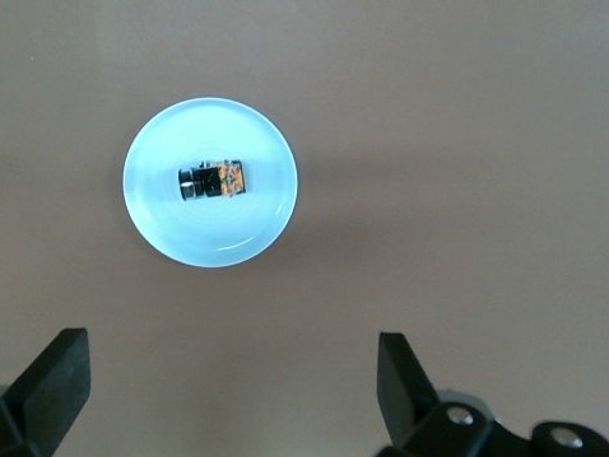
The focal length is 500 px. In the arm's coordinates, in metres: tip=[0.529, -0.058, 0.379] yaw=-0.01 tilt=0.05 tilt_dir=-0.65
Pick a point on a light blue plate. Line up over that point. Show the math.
Light blue plate: pixel (207, 232)
Going straight down, the gripper lands at: (244, 172)
Gap right in the image ≈ -0.042 m
Gap up in the image ≈ -0.068 m
Image right, in the arm's axes = (cos(yaw), sin(yaw)) = (cos(-0.01), sin(-0.01)) = (1.000, -0.010)
Image up, in the arm's axes = (-sin(yaw), cos(yaw)) = (0.010, 1.000)
Move = gap right × image right + gap up × image up = -0.042 × (1.000, -0.010) + (-0.068) × (0.010, 1.000) = (-0.043, -0.068) m
Goal = tip + move = (0.529, -0.058) + (-0.043, -0.068) = (0.486, -0.126) m
Distance to move = √((-0.043)² + (-0.068)²) = 0.080 m
Lined up to begin with (within 0.02 m)? 0.080 ≥ 0.02, so no
